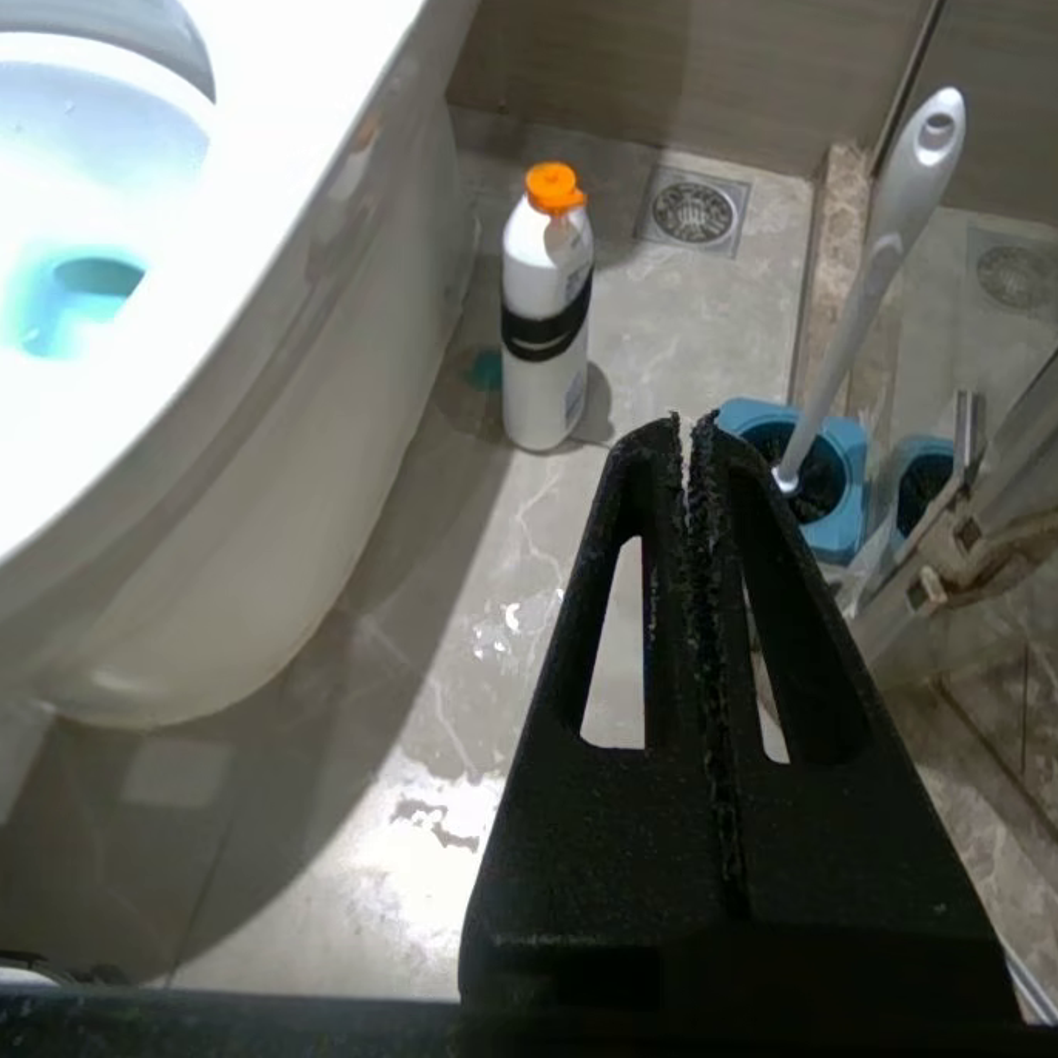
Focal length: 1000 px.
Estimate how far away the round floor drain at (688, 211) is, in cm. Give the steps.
Physical size ≈ 7.8 cm
Edge pixels: (654, 200), (733, 226)
Size in pixels = √((733 − 654)² + (226 − 200)²) = 83 px
Distance from the camera = focal length × physical size / size in pixels = 1000 × 7.8 / 83 = 94.0 cm
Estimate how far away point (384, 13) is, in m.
0.45
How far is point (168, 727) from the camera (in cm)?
67.6
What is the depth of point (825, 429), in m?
0.62
